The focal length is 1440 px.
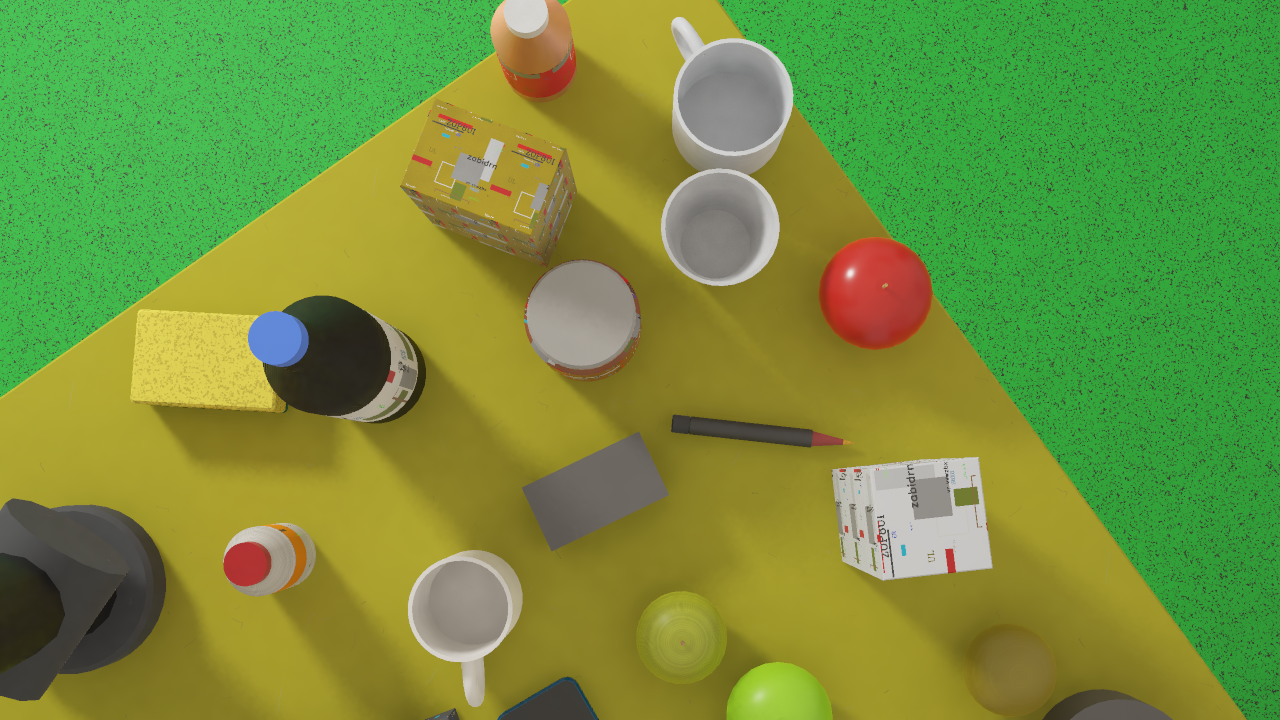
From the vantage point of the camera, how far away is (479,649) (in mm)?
1045

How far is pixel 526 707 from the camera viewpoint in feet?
3.53

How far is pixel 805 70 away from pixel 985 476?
3.131ft

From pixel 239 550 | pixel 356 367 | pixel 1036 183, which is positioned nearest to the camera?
pixel 356 367

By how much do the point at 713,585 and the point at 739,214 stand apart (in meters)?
0.28

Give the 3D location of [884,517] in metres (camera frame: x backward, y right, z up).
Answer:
(-0.902, 0.153, -0.099)

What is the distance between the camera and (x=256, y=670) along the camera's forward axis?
1088 millimetres

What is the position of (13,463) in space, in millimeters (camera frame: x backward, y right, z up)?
(-1101, -478, -79)

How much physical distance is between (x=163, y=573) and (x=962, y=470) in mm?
597

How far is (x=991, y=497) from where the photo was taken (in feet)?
3.59

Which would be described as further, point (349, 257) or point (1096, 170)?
point (1096, 170)

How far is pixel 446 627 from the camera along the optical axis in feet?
3.56

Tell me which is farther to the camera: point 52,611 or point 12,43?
point 12,43

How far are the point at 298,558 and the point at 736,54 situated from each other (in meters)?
0.49

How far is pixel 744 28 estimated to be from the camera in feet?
6.32

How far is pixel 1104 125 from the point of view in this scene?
6.279ft

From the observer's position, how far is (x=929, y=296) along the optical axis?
104.8cm
